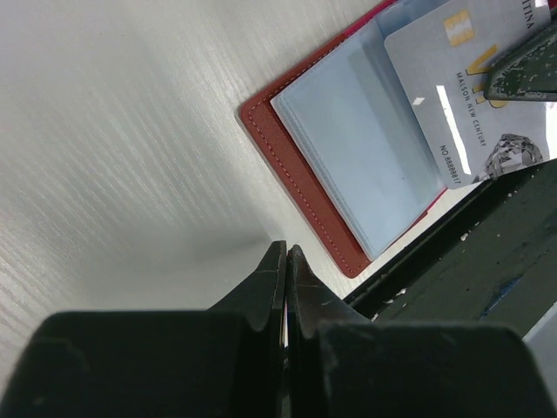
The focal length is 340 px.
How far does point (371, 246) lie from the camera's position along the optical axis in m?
0.174

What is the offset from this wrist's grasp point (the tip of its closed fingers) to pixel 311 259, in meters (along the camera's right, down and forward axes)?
(0.013, 0.005, 0.019)

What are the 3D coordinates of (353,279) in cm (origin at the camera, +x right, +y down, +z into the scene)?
(3.8, 3.8, 18.2)

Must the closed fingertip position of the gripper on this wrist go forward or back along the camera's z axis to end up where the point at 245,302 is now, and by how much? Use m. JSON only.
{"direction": "back", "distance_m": 0.066}

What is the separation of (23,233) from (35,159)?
0.026 metres

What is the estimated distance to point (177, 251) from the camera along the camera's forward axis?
139 millimetres

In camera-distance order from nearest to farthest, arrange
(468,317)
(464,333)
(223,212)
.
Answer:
(464,333) < (223,212) < (468,317)

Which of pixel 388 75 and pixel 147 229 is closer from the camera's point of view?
pixel 147 229

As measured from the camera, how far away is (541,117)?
143 mm

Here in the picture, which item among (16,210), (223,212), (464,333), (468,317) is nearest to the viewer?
(464,333)

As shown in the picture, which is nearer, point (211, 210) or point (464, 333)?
point (464, 333)

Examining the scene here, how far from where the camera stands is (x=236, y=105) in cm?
13.7

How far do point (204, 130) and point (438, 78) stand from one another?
103 millimetres

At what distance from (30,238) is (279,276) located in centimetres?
8.9

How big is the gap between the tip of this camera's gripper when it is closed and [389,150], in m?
0.073

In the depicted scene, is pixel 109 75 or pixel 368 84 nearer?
pixel 109 75

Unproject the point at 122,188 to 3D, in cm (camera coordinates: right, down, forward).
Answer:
(-6.0, -0.8, 12.6)

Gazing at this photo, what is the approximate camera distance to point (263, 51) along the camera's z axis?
0.136 meters

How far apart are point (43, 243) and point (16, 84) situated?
0.053 metres

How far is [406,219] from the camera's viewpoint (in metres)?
0.183

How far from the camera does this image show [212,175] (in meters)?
0.139

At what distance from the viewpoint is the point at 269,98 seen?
140mm

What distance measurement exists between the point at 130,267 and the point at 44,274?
0.094ft

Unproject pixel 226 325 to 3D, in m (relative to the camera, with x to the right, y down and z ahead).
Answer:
(-0.006, 0.012, 0.034)

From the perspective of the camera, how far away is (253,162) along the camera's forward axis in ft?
0.476

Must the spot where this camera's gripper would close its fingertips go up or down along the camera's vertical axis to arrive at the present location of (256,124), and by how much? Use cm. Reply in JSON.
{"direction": "up", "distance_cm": 5.4}

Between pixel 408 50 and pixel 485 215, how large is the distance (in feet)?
0.415
